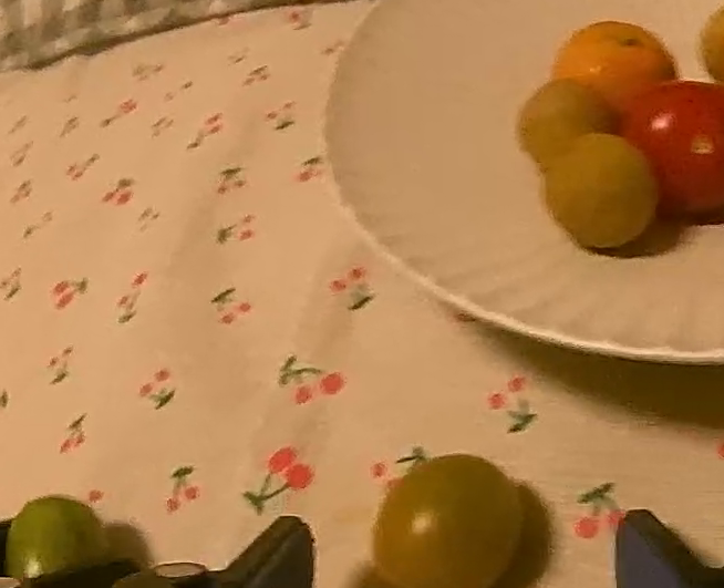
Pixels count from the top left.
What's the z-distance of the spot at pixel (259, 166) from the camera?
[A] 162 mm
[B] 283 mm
B
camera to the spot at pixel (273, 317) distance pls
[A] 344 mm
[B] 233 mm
B
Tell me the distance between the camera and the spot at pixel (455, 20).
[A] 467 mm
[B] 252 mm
B
